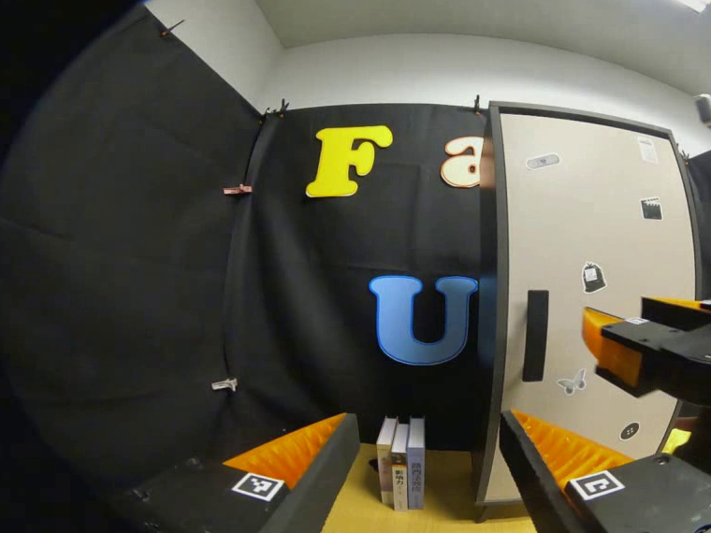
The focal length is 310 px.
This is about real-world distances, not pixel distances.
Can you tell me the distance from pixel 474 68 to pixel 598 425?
144.7 centimetres

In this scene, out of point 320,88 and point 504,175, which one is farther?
point 320,88

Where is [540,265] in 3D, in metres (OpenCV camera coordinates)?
(0.257, -0.004, 0.362)

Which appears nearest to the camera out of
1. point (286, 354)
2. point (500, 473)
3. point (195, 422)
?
point (500, 473)

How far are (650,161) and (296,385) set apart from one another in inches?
44.95

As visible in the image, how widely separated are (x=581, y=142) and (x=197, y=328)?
1.028 meters

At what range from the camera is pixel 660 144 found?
0.938 ft

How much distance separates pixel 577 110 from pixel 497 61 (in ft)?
3.060

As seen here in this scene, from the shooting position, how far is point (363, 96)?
101.6 cm

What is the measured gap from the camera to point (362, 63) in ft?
3.473

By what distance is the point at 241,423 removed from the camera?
86.8 cm

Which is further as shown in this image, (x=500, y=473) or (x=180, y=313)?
(x=180, y=313)

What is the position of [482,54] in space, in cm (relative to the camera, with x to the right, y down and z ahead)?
(48.8, -112.4, 95.4)

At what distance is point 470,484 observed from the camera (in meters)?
0.540

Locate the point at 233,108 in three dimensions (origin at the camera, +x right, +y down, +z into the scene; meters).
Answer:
(-0.451, -0.592, 0.827)

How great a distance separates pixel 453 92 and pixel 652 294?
3.534 ft

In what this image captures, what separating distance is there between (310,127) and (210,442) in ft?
4.065

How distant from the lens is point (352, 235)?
907mm

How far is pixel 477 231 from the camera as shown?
0.828 metres

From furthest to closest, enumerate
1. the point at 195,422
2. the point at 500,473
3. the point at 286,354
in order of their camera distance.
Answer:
1. the point at 286,354
2. the point at 195,422
3. the point at 500,473

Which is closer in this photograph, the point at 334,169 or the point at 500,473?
the point at 500,473

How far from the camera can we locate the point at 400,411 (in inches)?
32.13

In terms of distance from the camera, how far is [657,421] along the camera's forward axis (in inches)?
9.69
